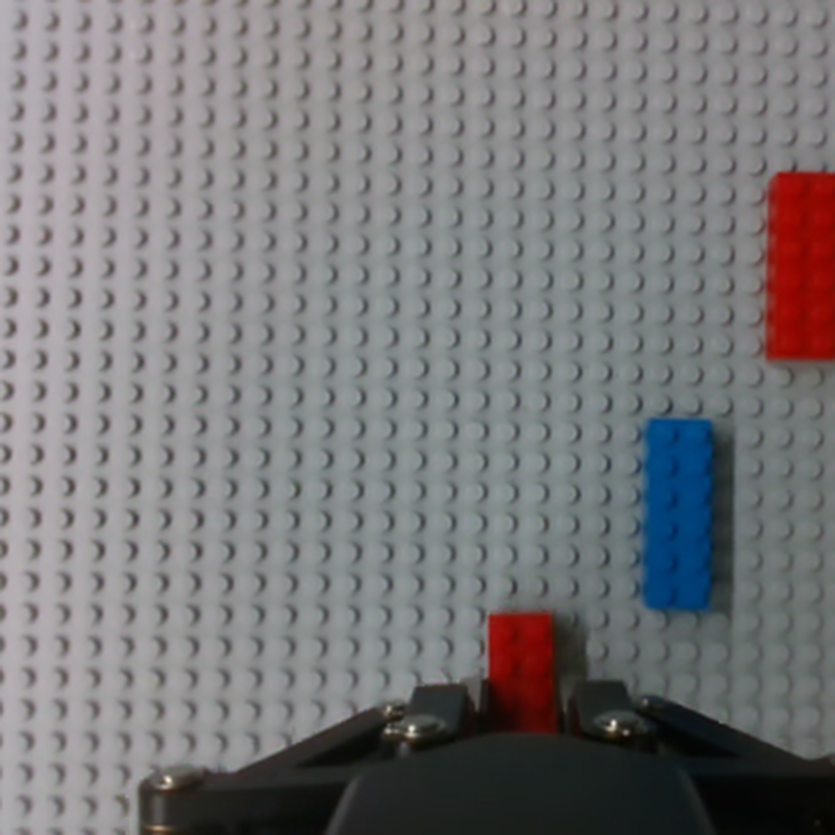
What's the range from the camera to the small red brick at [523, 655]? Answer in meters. roughly 0.26m
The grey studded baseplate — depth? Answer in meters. roughly 0.27m
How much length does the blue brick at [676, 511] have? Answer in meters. roughly 0.05m
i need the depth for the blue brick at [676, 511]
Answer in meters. roughly 0.26m
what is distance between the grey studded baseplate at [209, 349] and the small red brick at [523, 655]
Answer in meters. roughly 0.11m
